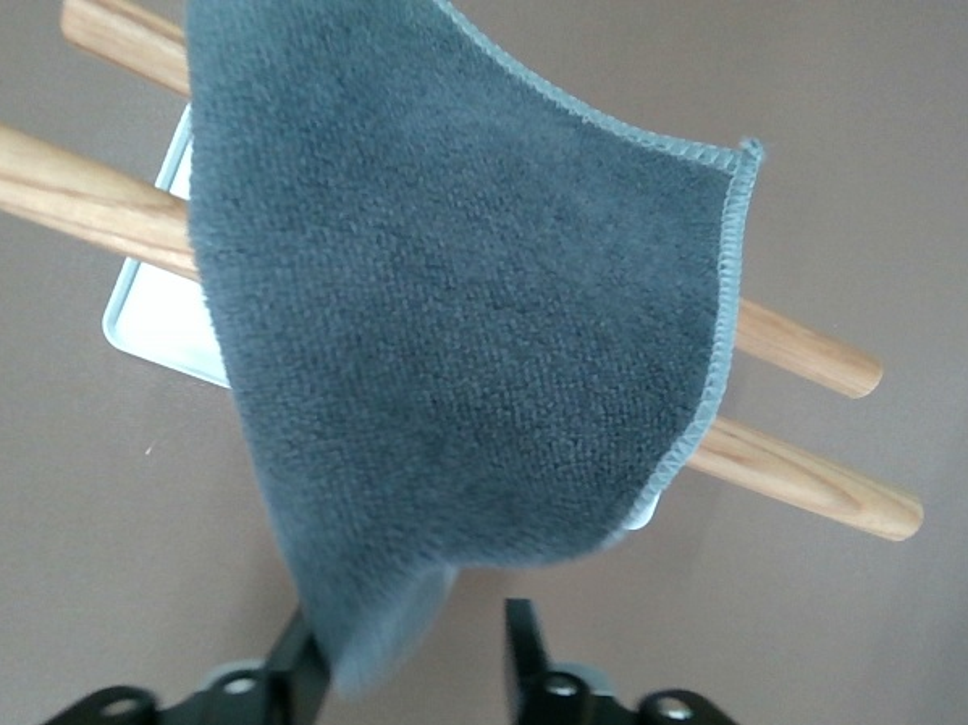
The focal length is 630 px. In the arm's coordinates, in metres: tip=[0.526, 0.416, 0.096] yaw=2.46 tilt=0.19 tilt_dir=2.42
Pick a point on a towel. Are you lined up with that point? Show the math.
Towel: pixel (453, 323)
Going straight down, the gripper lands at: (387, 521)
Error right in the picture ≈ 0.005 m
Error up in the picture ≈ 0.080 m
Picture right, in the arm's axes = (cos(yaw), sin(yaw)) = (cos(2.46), sin(2.46)) = (-0.777, 0.630)
Picture up, in the arm's axes = (-sin(yaw), cos(yaw)) = (-0.630, -0.777)
Move = error right × picture right + error up × picture up = 0.005 × (-0.777, 0.630) + 0.080 × (-0.630, -0.777) = (-0.054, -0.059) m
Target = tip + move = (0.526, 0.416) + (-0.054, -0.059) = (0.472, 0.357) m
Distance to move = √((-0.054)² + (-0.059)²) = 0.080 m
Lined up (within 0.02 m)? 0.080 ≥ 0.02, so no
